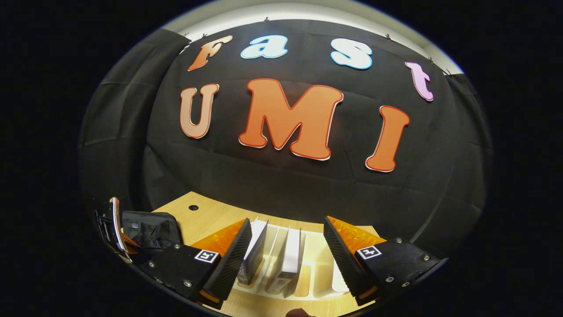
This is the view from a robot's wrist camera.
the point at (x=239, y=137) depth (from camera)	541 mm
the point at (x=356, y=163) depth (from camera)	493 mm
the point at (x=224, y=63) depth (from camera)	467 mm
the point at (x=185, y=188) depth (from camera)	747 mm
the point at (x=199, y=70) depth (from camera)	493 mm
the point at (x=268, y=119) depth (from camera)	494 mm
